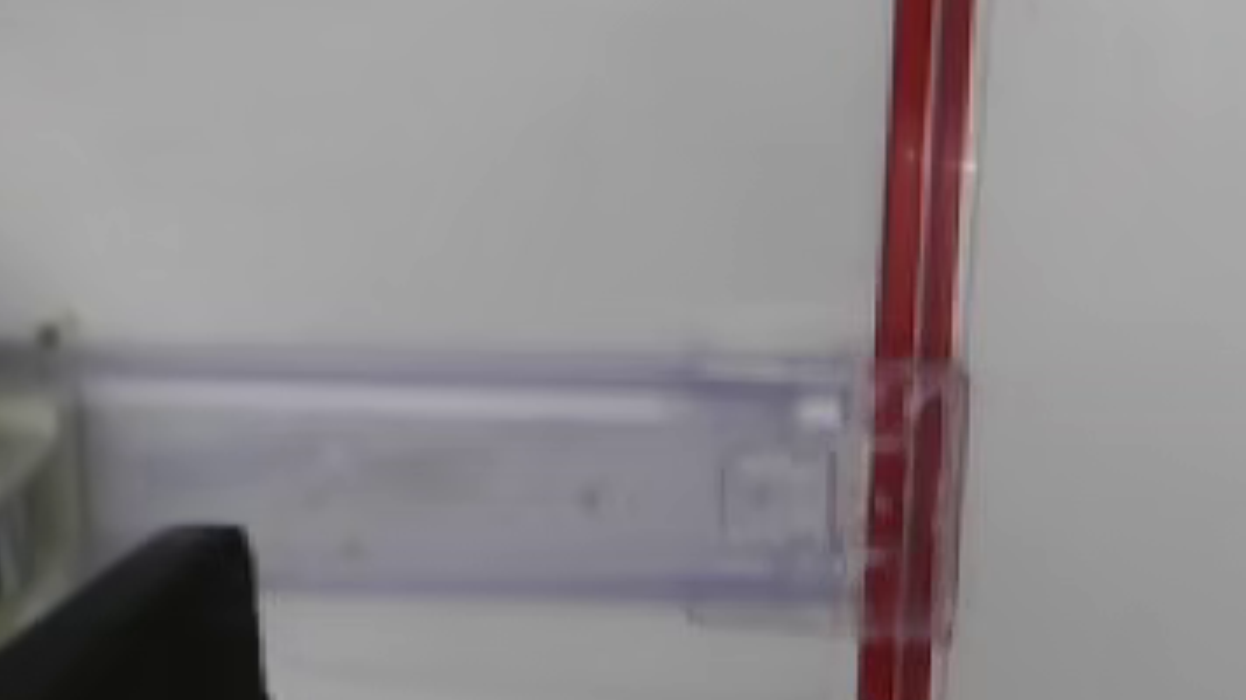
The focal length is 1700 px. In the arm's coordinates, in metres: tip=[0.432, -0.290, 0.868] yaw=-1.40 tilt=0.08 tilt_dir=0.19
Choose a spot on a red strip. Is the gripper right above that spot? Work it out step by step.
Red strip: at (925, 106)
Where the gripper would land: (823, 208)
Offset right in the picture ≈ 0.013 m
Offset up in the picture ≈ 0.014 m
Picture right, in the arm's axes = (cos(yaw), sin(yaw)) = (cos(-1.40), sin(-1.40)) = (0.170, -0.985)
Picture up, in the arm's axes = (-sin(yaw), cos(yaw)) = (0.985, 0.170)
Move = offset right · picture right + offset up · picture up = 0.013 · (0.170, -0.985) + 0.014 · (0.985, 0.170) = (0.016, -0.010) m
Goal = tip + move = (0.432, -0.290) + (0.016, -0.010) = (0.448, -0.300) m
Length of the move = √(0.016² + (-0.010)²) = 0.019 m
Lined up (within 0.02 m)? 0.019 < 0.02, so yes
